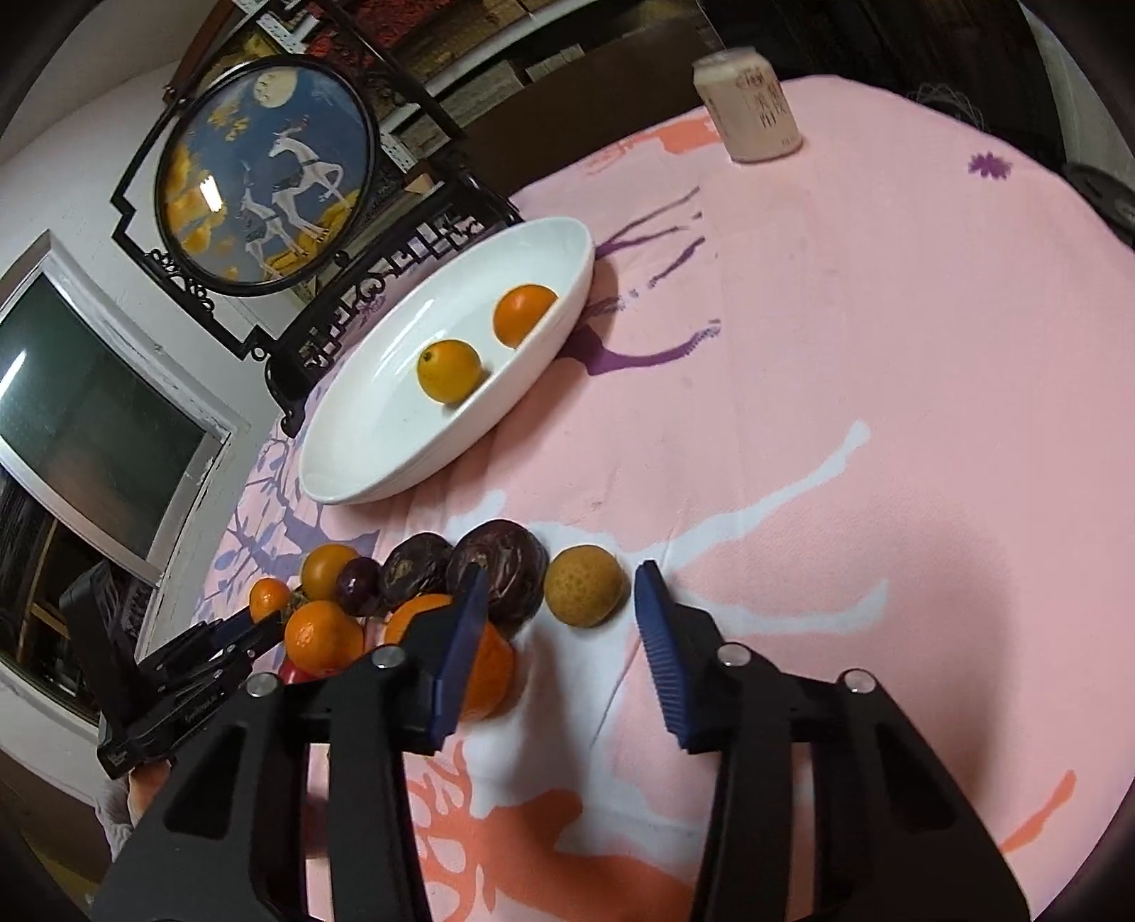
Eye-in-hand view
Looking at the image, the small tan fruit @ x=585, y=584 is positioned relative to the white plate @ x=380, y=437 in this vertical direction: down.
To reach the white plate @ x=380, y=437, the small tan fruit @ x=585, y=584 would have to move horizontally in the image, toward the left.
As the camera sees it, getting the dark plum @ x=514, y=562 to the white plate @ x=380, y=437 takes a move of 0.11 m left, 0.05 m up and 0.15 m forward.
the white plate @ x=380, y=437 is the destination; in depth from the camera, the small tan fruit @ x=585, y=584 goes farther
